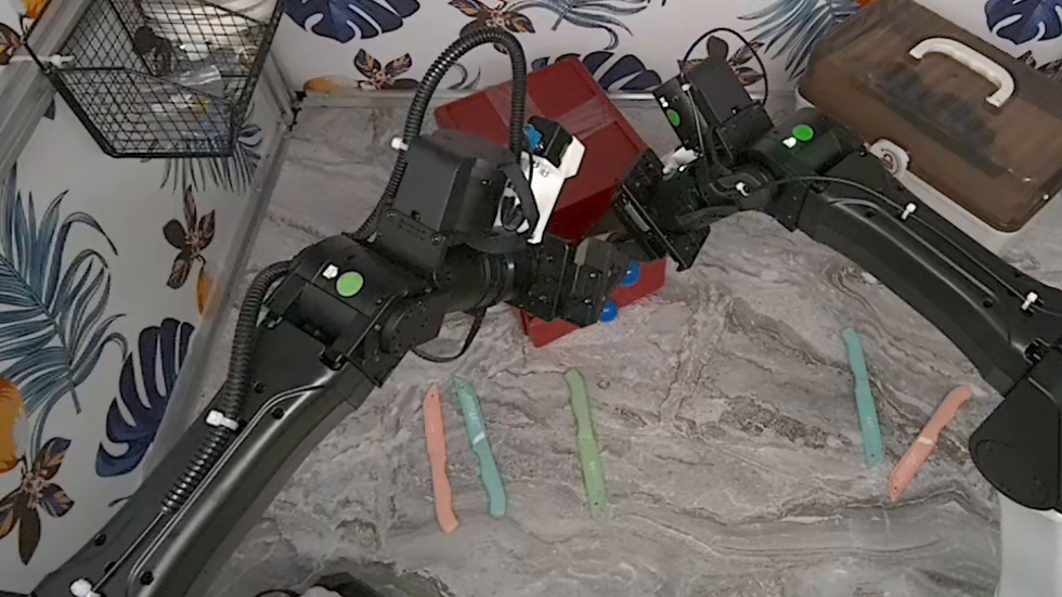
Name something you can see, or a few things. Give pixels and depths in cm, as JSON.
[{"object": "white object in basket", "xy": [221, 21], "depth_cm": 82.0}, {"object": "black wire basket", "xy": [160, 33], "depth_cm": 83.2}]
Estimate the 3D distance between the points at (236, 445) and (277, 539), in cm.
49.9
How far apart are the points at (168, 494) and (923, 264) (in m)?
0.455
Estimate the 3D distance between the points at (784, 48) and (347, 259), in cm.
87.4
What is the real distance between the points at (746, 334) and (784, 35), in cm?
46.6
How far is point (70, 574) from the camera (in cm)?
39.6
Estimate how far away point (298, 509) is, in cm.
85.9
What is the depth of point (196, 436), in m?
0.428
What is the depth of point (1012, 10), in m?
1.152
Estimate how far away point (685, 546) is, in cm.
83.8
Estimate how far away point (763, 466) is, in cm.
88.8
